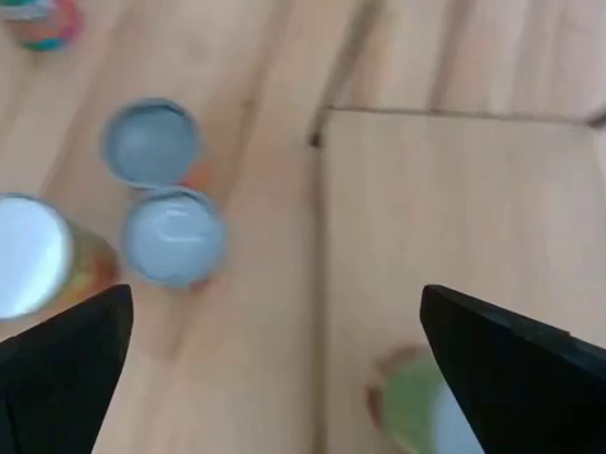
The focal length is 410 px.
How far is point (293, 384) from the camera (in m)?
0.29
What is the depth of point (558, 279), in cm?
27.1
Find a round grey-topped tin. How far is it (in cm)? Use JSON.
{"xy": [173, 238], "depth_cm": 26.3}
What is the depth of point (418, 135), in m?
0.29
